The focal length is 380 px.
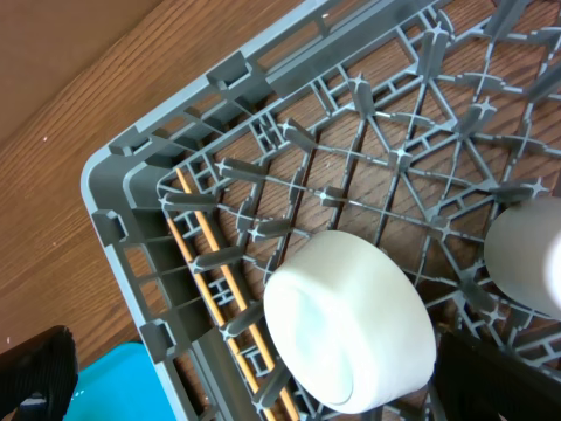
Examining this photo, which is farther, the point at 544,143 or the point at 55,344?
the point at 544,143

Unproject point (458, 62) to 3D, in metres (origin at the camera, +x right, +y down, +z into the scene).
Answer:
(0.136, -0.113, 0.297)

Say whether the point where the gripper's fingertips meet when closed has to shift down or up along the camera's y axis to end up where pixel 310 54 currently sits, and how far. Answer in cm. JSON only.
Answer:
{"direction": "up", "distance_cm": 14.9}

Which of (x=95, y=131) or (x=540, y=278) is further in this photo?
(x=95, y=131)

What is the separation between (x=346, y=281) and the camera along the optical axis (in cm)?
21.6

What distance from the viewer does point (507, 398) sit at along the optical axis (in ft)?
0.24

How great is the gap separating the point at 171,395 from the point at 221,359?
6.5cm

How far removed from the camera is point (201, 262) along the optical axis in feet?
0.98

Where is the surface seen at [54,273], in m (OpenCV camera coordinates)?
(-0.264, 0.073, 0.423)

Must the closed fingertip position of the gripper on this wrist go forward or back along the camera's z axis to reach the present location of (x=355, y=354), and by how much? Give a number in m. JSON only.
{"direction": "forward", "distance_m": 0.113}

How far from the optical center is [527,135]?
0.931 ft

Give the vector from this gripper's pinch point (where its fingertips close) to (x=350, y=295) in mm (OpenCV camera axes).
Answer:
(44, 12, 117)

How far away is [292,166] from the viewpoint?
334mm

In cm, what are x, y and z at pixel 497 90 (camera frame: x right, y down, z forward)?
(15.8, -8.8, 28.6)

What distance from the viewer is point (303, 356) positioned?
0.25m

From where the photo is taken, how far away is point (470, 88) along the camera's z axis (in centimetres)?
29.2

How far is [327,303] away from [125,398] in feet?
0.99

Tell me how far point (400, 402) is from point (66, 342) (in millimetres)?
298

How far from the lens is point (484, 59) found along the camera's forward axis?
291mm

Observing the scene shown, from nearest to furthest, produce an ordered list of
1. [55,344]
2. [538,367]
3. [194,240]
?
[55,344], [538,367], [194,240]

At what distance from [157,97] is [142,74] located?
3.3 cm

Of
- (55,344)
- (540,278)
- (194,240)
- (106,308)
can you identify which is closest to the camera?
(55,344)

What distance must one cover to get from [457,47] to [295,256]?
0.672 ft

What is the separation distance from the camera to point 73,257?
1.363 ft

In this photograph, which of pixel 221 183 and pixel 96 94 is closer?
pixel 221 183

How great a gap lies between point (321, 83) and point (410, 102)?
0.07 m

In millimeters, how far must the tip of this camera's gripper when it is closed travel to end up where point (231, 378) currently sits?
262
